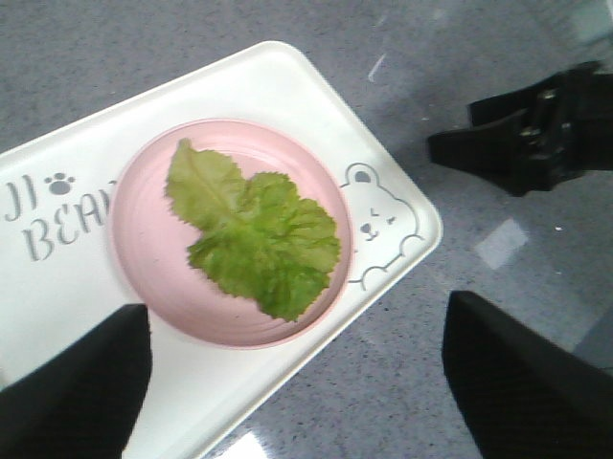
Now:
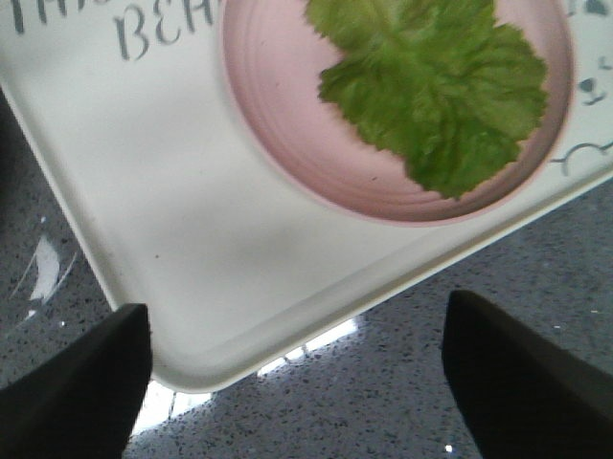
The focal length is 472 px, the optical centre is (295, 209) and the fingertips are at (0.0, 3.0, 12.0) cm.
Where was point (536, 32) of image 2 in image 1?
[325, 199]
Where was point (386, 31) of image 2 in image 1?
[229, 213]
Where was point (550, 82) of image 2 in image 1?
[339, 232]
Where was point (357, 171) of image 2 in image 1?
[224, 314]
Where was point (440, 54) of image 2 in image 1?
[267, 223]
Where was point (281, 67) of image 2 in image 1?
[157, 248]
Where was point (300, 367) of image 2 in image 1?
out of view
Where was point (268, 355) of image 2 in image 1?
out of view
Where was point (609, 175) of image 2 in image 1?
[391, 284]
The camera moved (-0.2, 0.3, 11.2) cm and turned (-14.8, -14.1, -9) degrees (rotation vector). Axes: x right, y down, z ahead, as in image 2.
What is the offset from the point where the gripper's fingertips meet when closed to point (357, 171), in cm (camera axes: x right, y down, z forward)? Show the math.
Match in image 1: (224, 314)
Lens distortion: small
Without the rotation = (224, 314) rotated by (14.8, 14.1, 9) degrees = (336, 187)
Disparity in x = 336 − 357 = -21 px
Pixels from centre = 336 − 295 = 41 px
Depth = (focal length × move right − pixels from centre × move ahead) ÷ disparity = (472 × (-0.2) − 41 × 11.2) ÷ (-21) = (-94.4 − 459.2) ÷ (-21) = -553.6 ÷ (-21) = 26.4 cm
Right of the camera = (x − centre x) × depth ÷ focal length = (357 − 295) × 26.4 ÷ 472 = 3.5 cm
Down from the camera = (y − centre y) × depth ÷ focal length = (171 − 209) × 26.4 ÷ 472 = -2.1 cm
Offset = (right, down, depth) − fingertips = (3.5, -2.1, 26.4) − (0.0, 3.0, 12.0) = (3.5, -5.1, 14.4) cm
Would closing now pinch that exact spot? no
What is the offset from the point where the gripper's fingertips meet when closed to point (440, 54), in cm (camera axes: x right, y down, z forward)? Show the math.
Match in image 1: (267, 223)
Lens distortion: small
Without the rotation = (267, 223) rotated by (14.8, 14.1, 9) degrees = (393, 103)
Disparity in y = 103 − 54 = 49 px
Pixels from centre = 103 − 209 = -106 px
Depth = (focal length × move down − pixels from centre × move ahead) ÷ disparity = (472 × 0.3 − (-106) × 11.2) ÷ 49 = (141.6 − (-1187.2)) ÷ 49 = 1328.8 ÷ 49 = 27.1 cm
Right of the camera = (x − centre x) × depth ÷ focal length = (440 − 295) × 27.1 ÷ 472 = 8.3 cm
Down from the camera = (y − centre y) × depth ÷ focal length = (54 − 209) × 27.1 ÷ 472 = -8.9 cm
Offset = (right, down, depth) − fingertips = (8.3, -8.9, 27.1) − (0.0, 3.0, 12.0) = (8.3, -11.9, 15.1) cm
Would closing now pinch that exact spot? no
